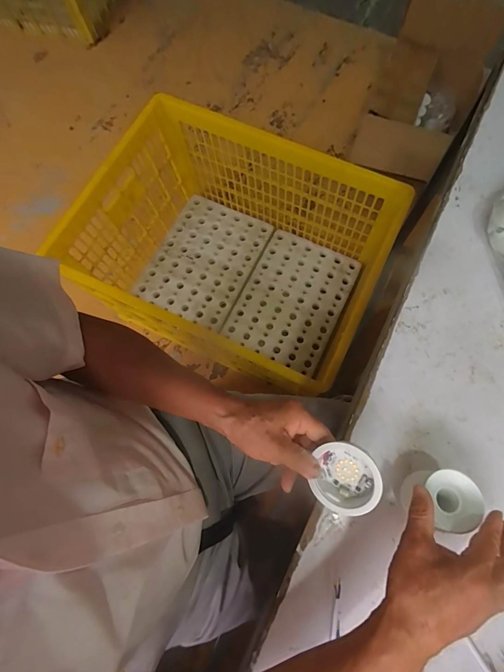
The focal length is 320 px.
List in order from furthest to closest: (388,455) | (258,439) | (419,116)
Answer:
(419,116) → (388,455) → (258,439)

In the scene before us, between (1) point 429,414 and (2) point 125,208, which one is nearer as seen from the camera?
(1) point 429,414

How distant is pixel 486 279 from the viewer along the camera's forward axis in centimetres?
43.8

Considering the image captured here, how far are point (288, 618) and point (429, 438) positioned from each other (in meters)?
0.26

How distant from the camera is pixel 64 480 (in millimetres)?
243

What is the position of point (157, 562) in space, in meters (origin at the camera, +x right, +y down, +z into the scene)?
(-0.086, 0.210, 0.303)

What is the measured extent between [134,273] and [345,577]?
120.0 centimetres

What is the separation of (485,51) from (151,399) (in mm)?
1714

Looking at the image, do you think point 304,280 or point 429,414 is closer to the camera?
point 429,414

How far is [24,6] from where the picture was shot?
178.6 cm

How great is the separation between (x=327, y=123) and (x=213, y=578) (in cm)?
174.0

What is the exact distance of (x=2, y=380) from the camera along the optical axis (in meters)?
0.23

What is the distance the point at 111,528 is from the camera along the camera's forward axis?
27.6 centimetres

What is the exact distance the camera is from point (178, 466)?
15.24 inches

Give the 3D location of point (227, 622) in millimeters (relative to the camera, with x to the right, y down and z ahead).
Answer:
(-33, 409, 455)

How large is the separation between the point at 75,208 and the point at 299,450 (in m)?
0.94

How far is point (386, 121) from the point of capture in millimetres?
1222

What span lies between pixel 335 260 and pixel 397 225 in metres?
0.28

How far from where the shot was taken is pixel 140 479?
12.73 inches

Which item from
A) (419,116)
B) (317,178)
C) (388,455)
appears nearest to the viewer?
(388,455)

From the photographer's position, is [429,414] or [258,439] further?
[429,414]

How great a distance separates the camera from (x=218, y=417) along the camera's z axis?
1.067 ft

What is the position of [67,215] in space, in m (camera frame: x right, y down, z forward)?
(-0.509, -0.335, 0.967)
